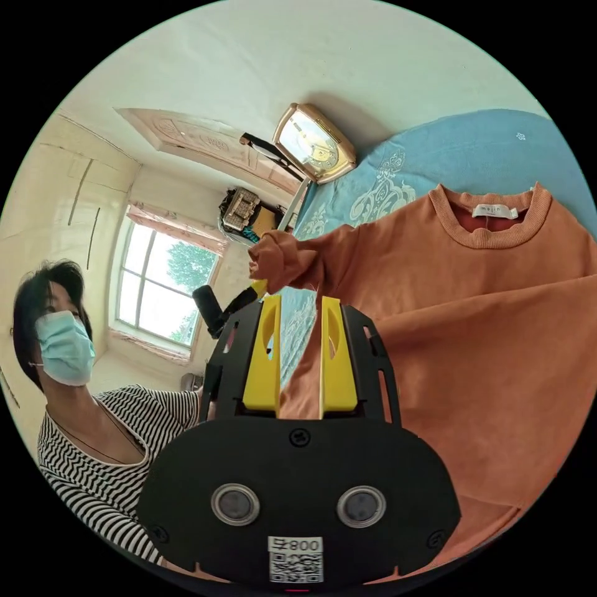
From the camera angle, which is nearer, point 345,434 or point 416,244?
point 345,434

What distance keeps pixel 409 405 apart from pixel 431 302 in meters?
0.175

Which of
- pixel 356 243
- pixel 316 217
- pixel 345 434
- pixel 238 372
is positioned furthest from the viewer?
pixel 316 217

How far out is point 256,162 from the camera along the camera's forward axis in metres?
1.427

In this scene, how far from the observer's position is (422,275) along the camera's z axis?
0.917ft

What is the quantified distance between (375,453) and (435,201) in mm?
410

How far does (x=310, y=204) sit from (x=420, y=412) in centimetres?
115.2

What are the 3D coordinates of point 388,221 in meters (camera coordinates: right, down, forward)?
(0.211, -0.205, 0.368)

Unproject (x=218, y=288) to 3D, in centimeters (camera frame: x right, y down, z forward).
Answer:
(-177.5, -34.2, 345.4)

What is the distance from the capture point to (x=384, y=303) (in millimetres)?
346

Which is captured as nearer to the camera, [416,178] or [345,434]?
[345,434]

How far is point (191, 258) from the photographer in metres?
3.176

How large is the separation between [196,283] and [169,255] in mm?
857

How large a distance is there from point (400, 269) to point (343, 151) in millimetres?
649

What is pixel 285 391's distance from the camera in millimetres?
542

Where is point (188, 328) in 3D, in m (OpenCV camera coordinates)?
(-2.768, 0.577, 3.717)

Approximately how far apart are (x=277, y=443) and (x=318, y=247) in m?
0.462

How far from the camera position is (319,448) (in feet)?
0.138

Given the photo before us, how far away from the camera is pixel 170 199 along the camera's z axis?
95.57 inches

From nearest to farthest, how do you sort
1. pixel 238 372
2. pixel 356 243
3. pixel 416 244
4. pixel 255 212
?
pixel 238 372, pixel 416 244, pixel 356 243, pixel 255 212

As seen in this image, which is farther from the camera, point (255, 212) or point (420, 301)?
point (255, 212)

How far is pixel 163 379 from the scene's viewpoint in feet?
11.903

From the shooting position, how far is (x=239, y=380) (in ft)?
0.219
